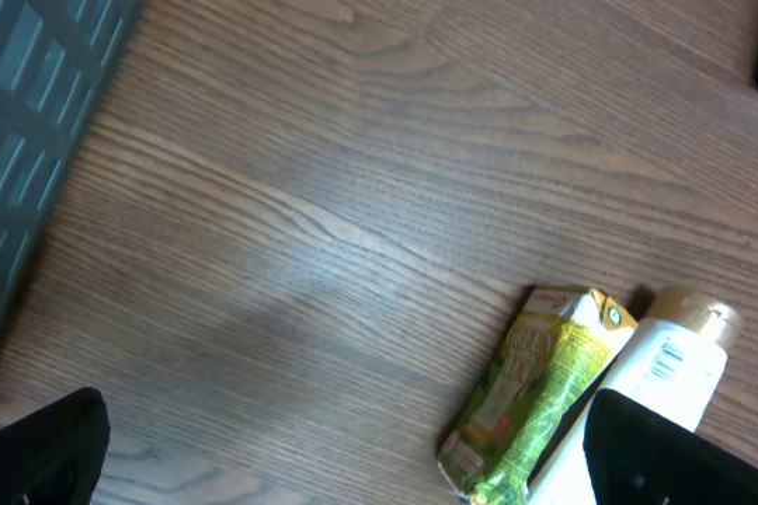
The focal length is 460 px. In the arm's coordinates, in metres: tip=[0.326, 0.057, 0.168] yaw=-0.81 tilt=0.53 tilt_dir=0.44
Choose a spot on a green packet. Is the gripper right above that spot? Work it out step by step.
Green packet: at (572, 328)
Spot straight below the gripper: (282, 323)
Gap right in the image ~ 0.151 m
Gap up in the image ~ 0.002 m
Image right, in the arm's axes = (cos(yaw), sin(yaw)) = (cos(-0.81), sin(-0.81)) = (0.689, -0.724)
Image up, in the arm's axes = (-sin(yaw), cos(yaw)) = (0.724, 0.689)
Move = gap right * image right + gap up * image up = 0.151 * (0.689, -0.724) + 0.002 * (0.724, 0.689) = (0.105, -0.108) m
New position = tip + move = (0.326, 0.057) + (0.105, -0.108) = (0.431, -0.051) m
Distance to move = sqrt(0.105**2 + (-0.108)**2) = 0.151 m
Lined up (within 0.02 m)? 0.151 >= 0.02, so no
